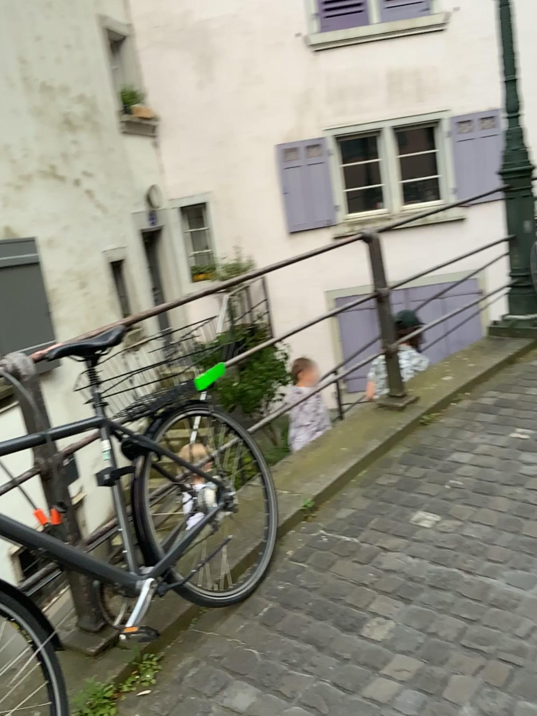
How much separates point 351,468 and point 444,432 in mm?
557

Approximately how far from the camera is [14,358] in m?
2.15

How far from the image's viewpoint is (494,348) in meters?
4.43

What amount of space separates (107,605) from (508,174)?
11.4ft

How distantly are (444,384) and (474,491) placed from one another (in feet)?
3.79

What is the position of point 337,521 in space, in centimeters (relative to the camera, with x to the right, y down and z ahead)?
(27, 64, 282)

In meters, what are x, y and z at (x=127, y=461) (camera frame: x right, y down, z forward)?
(-0.44, 0.33, 2.27)

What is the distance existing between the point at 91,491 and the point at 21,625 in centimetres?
53

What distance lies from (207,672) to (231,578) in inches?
16.5

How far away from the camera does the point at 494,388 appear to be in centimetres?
386

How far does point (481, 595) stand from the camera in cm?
226

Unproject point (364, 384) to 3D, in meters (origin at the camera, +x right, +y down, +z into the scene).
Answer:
(0.59, 0.16, 4.35)

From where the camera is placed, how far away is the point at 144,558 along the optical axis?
226 centimetres

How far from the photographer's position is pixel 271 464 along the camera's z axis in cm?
329

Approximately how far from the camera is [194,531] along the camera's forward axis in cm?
236

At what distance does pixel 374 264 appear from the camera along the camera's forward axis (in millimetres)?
3615

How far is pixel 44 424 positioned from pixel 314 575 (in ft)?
3.51

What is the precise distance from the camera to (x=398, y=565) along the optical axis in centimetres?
249
